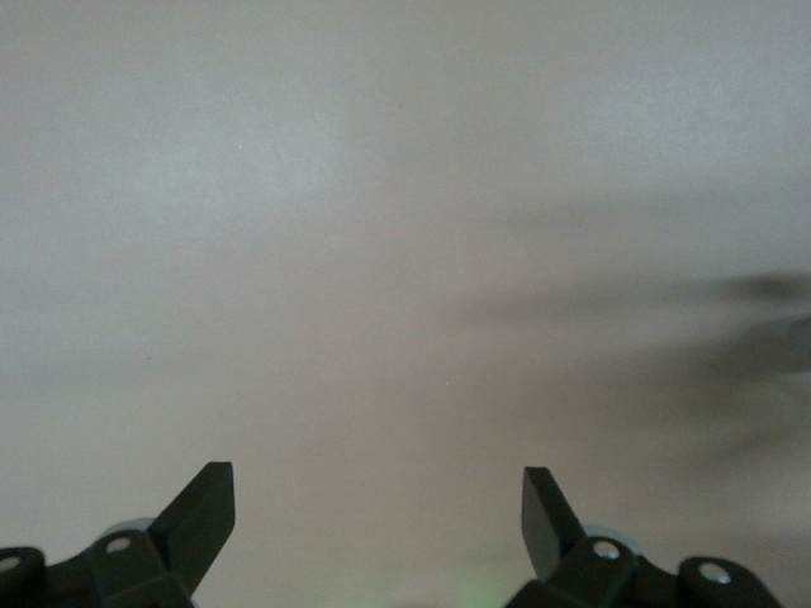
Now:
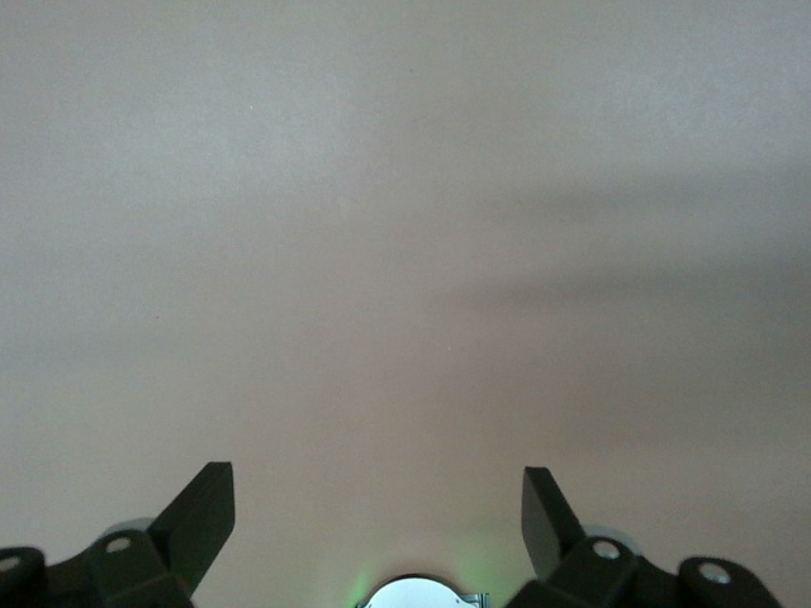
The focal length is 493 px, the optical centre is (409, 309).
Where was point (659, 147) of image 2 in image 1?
[653, 174]
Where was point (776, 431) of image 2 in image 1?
[786, 458]
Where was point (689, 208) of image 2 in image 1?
[686, 234]
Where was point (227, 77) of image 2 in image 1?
[215, 117]
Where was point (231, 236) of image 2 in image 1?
[222, 274]
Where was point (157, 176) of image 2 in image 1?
[147, 217]
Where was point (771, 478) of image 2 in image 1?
[784, 507]
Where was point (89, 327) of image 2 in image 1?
[80, 369]
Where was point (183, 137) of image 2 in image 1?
[172, 177]
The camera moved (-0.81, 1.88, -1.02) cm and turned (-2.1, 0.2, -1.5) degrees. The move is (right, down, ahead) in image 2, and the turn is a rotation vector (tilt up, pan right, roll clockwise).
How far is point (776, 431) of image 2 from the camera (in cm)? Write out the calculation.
In image 1: (786, 458)
Lens distortion: small
Corrected for the turn = (786, 458) rotated by (2.1, -0.2, 1.5) degrees = (776, 448)
Shift in y = 448 - 431 = 17 px
Pixels from centre = 448 - 309 = 139 px
Depth = (focal length · move down - pixels from centre · move ahead) / shift = (493 · 1.88 - 139 · (-1.02)) / 17 = (926.84 - (-141.78)) / 17 = 1068.62 / 17 = 62.9 cm
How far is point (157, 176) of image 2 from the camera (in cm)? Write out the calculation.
In image 1: (147, 217)
Lens distortion: small
Corrected for the turn = (147, 217) rotated by (2.1, -0.2, 1.5) degrees = (145, 191)
Shift in y = 191 - 176 = 15 px
Pixels from centre = 191 - 309 = -118 px
Depth = (focal length · move down - pixels from centre · move ahead) / shift = (493 · 1.88 - (-118) · (-1.02)) / 15 = (926.84 - 120.36) / 15 = 806.48 / 15 = 53.8 cm
